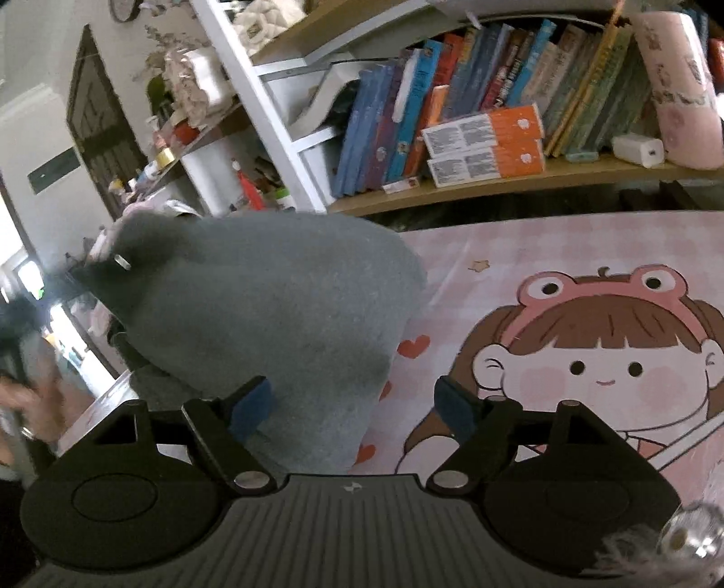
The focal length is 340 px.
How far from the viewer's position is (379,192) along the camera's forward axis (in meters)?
0.510

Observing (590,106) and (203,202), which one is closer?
(590,106)

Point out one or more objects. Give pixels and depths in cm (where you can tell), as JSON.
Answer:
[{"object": "white shelf post", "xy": [253, 99], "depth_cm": 42.6}, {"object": "pink patterned roll", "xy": [683, 86]}, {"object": "grey knitted garment", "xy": [271, 308]}, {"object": "pink cartoon table mat", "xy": [566, 253], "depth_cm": 24.6}]

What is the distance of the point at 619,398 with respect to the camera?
0.416 feet

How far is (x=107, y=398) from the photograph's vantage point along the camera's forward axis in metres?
0.407

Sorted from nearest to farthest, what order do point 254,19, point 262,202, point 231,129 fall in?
1. point 254,19
2. point 262,202
3. point 231,129

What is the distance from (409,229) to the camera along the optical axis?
0.511 meters

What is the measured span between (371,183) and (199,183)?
1.661 feet

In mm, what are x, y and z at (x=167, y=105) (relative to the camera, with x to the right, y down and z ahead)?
(-648, -691, 916)

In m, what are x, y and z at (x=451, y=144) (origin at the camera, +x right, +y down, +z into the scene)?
(0.119, -0.186, 0.356)

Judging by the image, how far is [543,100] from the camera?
0.304 metres

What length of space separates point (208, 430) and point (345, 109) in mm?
514

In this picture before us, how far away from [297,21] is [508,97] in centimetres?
30.1

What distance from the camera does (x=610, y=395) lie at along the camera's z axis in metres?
0.132

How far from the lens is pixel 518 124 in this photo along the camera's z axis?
297 millimetres

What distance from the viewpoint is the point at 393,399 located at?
206 millimetres

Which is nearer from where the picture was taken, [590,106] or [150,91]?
[590,106]

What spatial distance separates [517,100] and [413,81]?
14.1 centimetres
